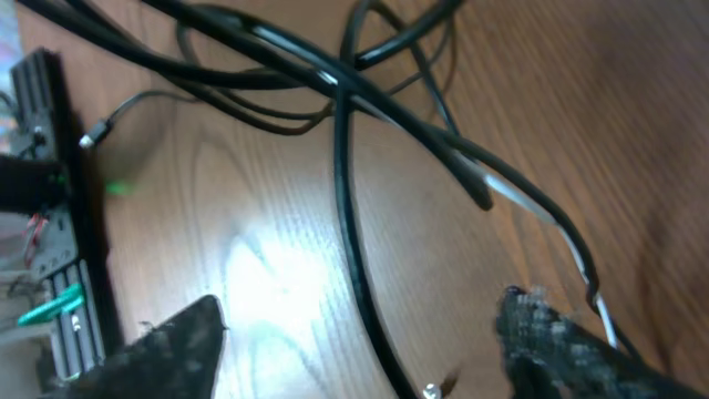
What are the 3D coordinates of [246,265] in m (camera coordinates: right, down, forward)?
(-0.100, 0.065, 0.344)

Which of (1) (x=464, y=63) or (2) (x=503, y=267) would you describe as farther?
(1) (x=464, y=63)

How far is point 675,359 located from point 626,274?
5.8 cm

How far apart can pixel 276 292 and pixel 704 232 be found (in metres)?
0.326

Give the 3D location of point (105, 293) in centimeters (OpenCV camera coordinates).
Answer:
(-26.6, 10.3, 38.7)

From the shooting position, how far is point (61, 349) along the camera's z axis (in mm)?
368

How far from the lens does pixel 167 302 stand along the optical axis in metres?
0.365

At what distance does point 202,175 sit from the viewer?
377 millimetres

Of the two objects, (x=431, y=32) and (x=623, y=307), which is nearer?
(x=623, y=307)

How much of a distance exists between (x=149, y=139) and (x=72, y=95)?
0.508 feet

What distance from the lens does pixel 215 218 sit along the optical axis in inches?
14.30

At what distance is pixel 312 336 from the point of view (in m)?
0.313

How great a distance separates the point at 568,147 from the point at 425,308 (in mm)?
167

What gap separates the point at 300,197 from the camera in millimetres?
337

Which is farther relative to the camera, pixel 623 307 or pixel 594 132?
pixel 594 132

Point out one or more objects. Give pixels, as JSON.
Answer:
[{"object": "black cable strand", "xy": [349, 232]}, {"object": "white cable", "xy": [515, 196]}]

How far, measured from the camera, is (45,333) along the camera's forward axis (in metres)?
0.381

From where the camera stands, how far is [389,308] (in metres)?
0.296
